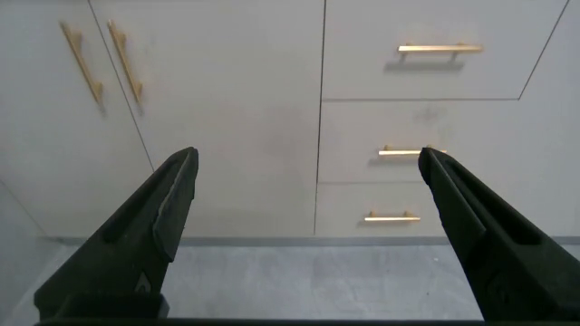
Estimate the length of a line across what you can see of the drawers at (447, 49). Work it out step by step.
Real size ~ 37.7 cm
Edges: (325, 49), (541, 49)
Apparent size = 541 - 325 = 216 px
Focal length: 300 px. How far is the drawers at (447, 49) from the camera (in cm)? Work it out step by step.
Distance = focal length * real size / apparent size = 300 * 37.7 / 216 = 52.4 cm
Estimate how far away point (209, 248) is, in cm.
90.1
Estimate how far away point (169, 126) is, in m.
0.60
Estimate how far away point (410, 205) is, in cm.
73.7
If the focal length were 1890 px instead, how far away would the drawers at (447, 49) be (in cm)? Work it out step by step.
Distance = focal length * real size / apparent size = 1890 * 37.7 / 216 = 329.9 cm
